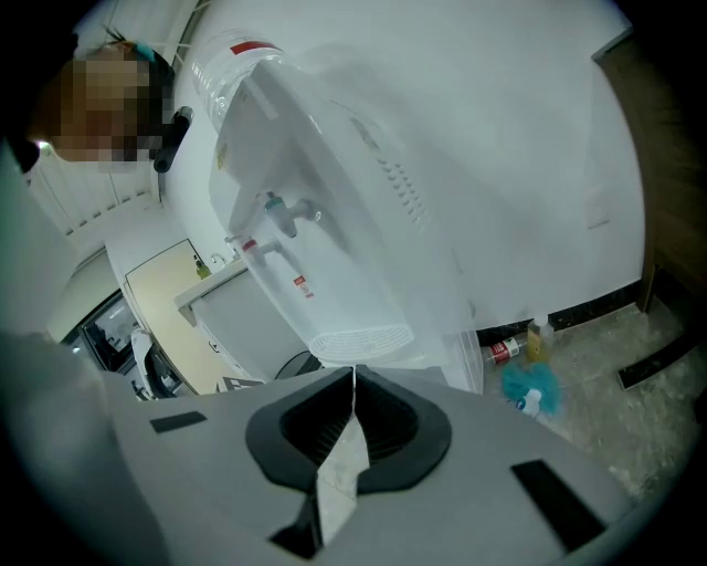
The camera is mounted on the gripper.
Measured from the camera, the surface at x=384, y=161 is 0.218 m away.
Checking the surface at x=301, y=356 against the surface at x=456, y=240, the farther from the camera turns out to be the surface at x=301, y=356.
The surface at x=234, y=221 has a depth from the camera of 0.256 m.
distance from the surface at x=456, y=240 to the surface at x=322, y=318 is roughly 0.385 m
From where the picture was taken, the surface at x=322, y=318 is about 0.315 m away.
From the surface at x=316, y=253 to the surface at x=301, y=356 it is 0.745 m.
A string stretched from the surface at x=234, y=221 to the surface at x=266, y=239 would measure 0.072 m.
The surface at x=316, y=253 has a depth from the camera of 0.234 m.
